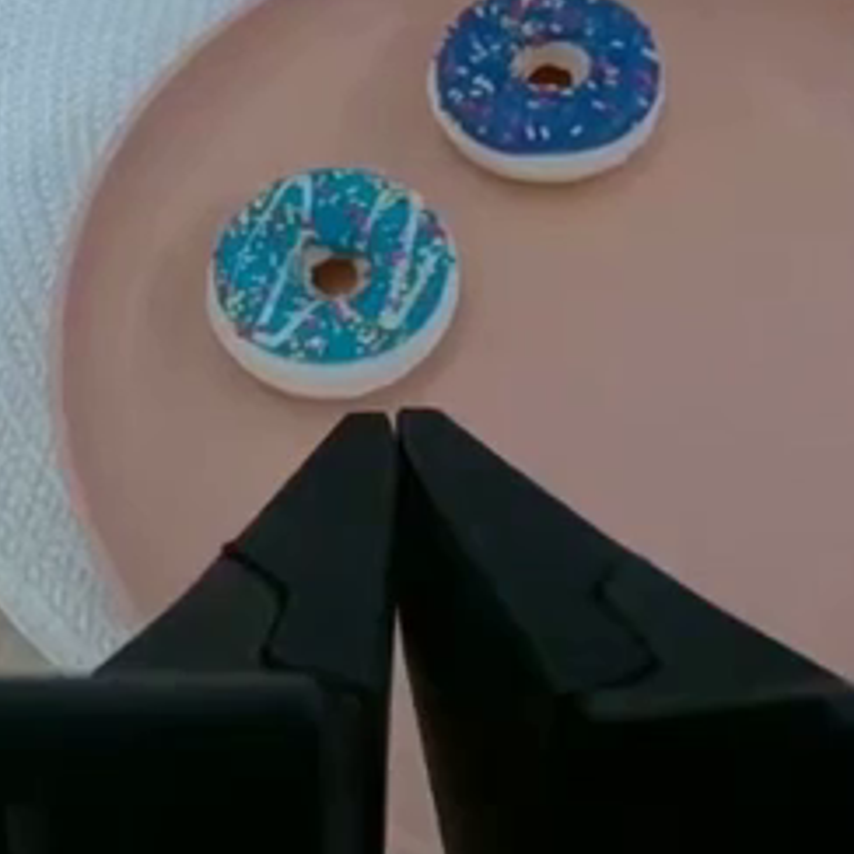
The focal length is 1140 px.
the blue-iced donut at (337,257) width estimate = 4.7 centimeters
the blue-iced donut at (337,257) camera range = 22.1 centimeters
